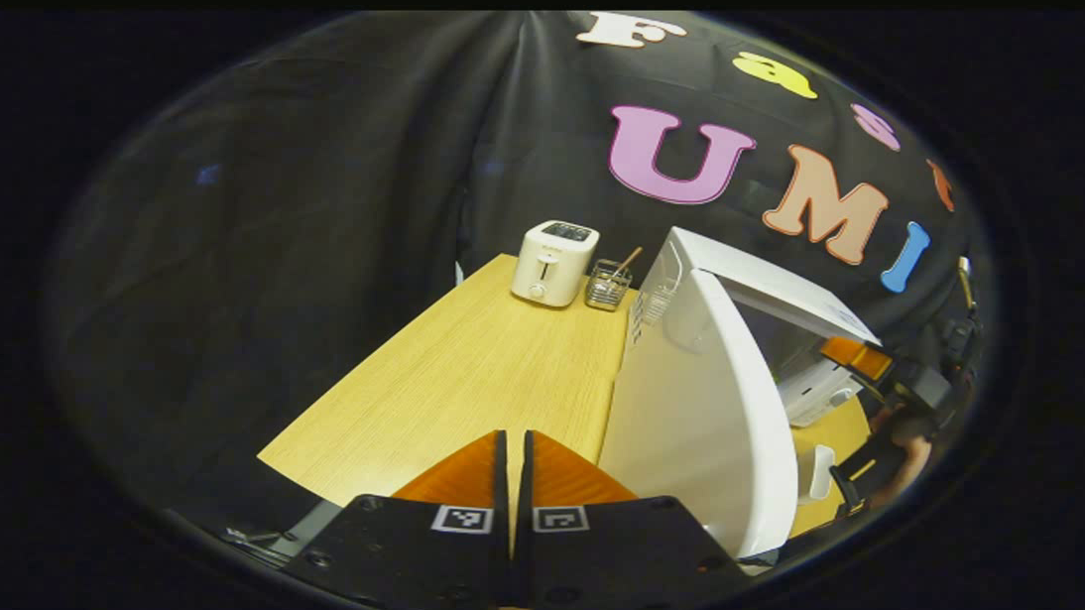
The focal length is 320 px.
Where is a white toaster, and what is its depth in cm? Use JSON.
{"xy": [556, 248], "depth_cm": 52.7}
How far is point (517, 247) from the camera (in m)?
0.789
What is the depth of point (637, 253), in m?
0.660
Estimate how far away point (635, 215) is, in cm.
65.1
